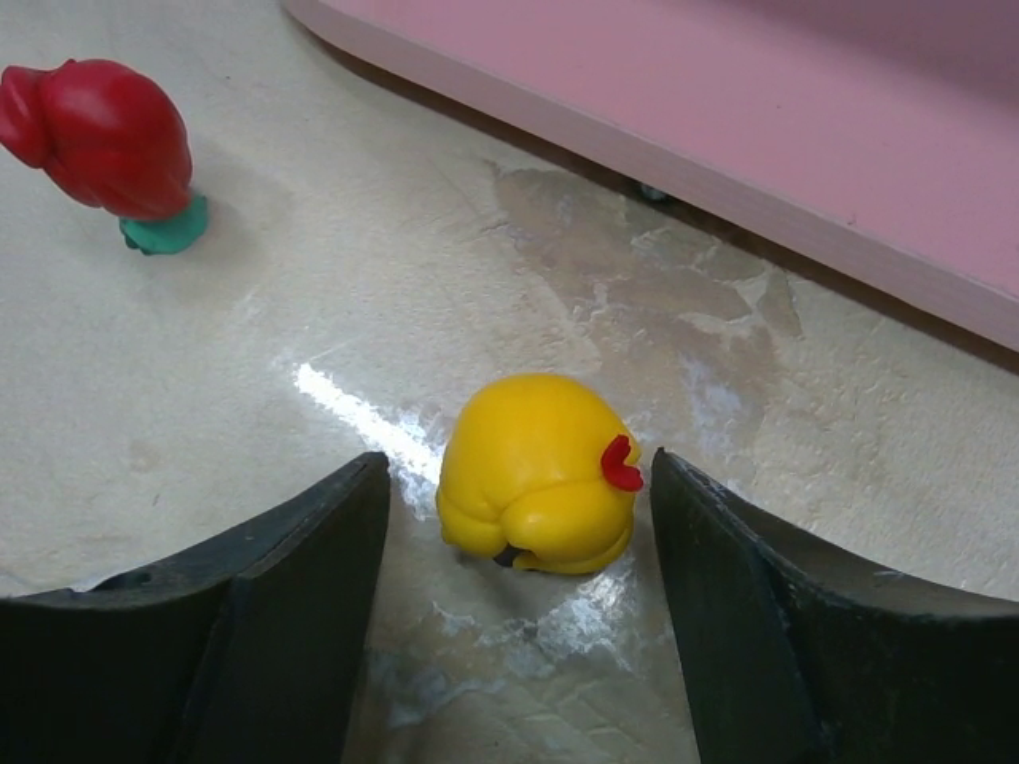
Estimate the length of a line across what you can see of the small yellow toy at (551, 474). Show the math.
Physical size ≈ 3.3 cm
Edges: (444, 453), (636, 491)
Size in the image = sqrt((636 - 444)^2 + (491 - 453)^2) = 196 px
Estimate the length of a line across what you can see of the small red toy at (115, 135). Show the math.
Physical size ≈ 3.3 cm
Edges: (69, 195), (155, 84)
Size in the image = sqrt((155 - 69)^2 + (195 - 84)^2) = 140 px
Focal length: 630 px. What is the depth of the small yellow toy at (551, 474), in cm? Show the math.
Depth = focal length * physical size / size in the image = 630 * 3.3 / 196 = 10.6 cm
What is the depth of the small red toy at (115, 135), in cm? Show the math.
Depth = focal length * physical size / size in the image = 630 * 3.3 / 140 = 14.8 cm
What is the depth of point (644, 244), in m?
0.180
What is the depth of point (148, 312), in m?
0.171
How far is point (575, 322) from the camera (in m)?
0.170
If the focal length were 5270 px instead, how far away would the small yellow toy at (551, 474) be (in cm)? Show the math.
Depth = focal length * physical size / size in the image = 5270 * 3.3 / 196 = 88.7 cm
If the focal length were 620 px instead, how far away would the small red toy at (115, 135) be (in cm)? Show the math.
Depth = focal length * physical size / size in the image = 620 * 3.3 / 140 = 14.6 cm
